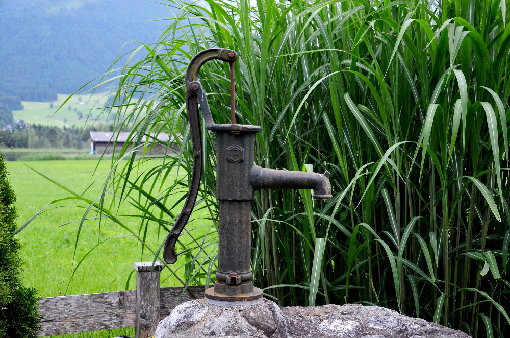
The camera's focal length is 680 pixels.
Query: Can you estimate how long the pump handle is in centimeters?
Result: 58 cm
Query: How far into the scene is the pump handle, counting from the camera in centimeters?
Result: 179 cm
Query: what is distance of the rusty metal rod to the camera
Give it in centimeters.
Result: 182 cm
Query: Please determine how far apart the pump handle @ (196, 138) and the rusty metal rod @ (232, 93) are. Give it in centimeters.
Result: 16 cm
